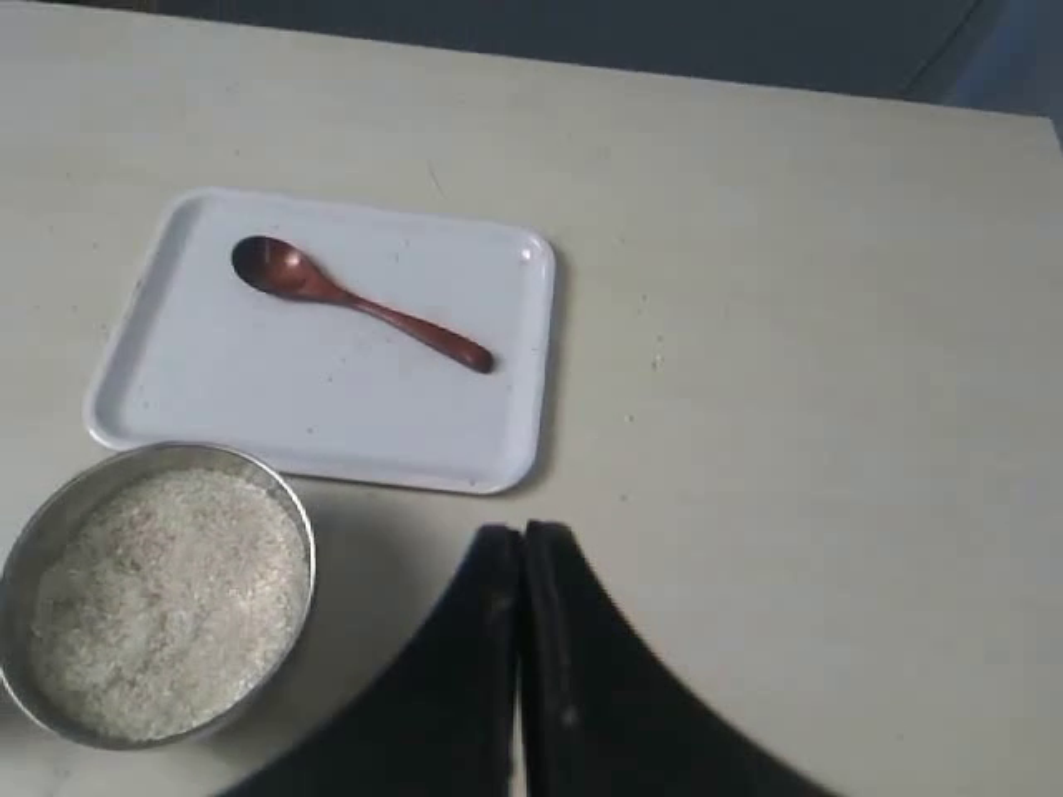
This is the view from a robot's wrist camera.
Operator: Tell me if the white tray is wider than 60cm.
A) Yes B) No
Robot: B)
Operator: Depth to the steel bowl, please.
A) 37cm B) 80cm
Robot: A)
